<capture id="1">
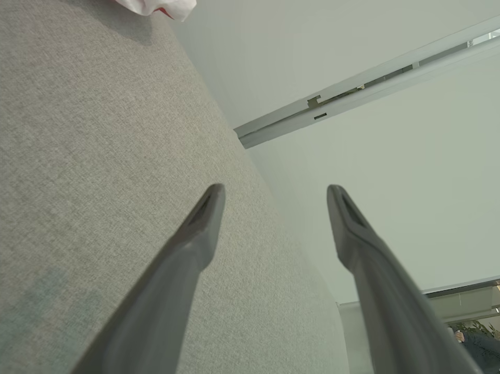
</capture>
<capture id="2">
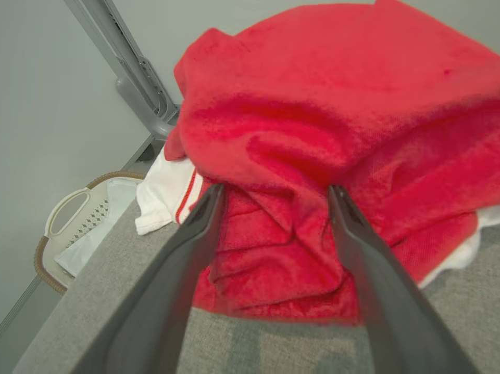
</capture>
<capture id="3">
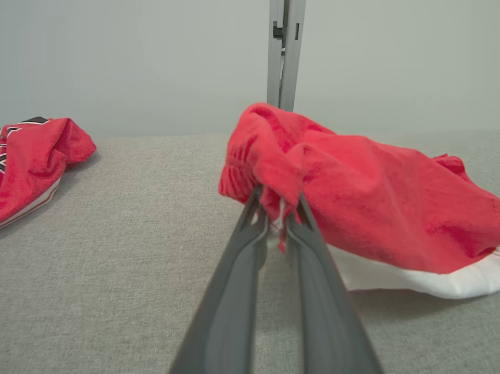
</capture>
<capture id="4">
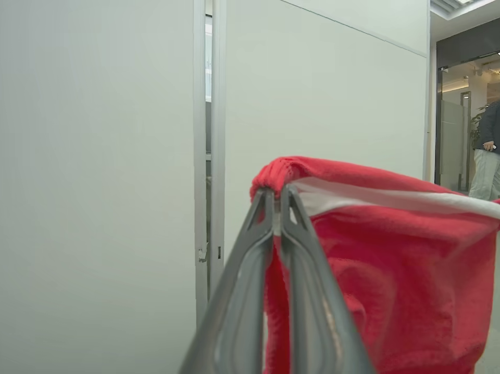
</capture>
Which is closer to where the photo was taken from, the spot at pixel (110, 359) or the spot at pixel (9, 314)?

The spot at pixel (9, 314), I think.

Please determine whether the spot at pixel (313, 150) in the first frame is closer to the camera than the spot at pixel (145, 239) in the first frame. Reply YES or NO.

NO

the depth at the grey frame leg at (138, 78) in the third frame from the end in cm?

It's about 66.2 centimeters away.

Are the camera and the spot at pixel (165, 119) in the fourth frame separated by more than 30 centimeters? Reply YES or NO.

YES

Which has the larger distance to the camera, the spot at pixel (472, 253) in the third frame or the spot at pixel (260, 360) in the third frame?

The spot at pixel (472, 253) in the third frame, I'd say.

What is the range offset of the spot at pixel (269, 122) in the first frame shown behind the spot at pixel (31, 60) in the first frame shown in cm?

Around 54.5 centimeters deeper.

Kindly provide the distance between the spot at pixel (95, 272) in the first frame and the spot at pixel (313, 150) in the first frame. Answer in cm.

It's about 65.9 centimeters.

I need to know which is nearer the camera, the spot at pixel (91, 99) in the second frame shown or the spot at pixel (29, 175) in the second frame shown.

Closer: the spot at pixel (29, 175) in the second frame shown

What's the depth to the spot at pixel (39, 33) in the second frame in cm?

The depth is 44.7 centimeters.

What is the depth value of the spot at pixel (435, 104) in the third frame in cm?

Close to 71.2 centimeters.

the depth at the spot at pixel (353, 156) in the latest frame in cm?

The camera is 92.0 centimeters from the spot at pixel (353, 156) in the latest frame.

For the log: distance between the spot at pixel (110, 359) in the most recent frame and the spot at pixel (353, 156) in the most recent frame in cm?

Around 93.3 centimeters.

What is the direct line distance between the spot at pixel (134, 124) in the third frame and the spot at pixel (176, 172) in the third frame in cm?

That's roughly 42.8 centimeters.

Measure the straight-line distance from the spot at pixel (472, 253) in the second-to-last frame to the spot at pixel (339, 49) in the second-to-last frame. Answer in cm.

They're about 56.6 centimeters apart.

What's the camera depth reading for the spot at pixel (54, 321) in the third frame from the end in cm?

Roughly 17.5 centimeters from the viewpoint.

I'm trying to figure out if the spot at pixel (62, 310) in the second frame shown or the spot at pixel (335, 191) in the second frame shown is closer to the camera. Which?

The spot at pixel (335, 191) in the second frame shown is nearer.

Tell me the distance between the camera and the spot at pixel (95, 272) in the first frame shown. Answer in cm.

Approximately 16.2 centimeters.

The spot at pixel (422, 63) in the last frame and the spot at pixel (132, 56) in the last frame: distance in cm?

roughly 119.9 centimeters

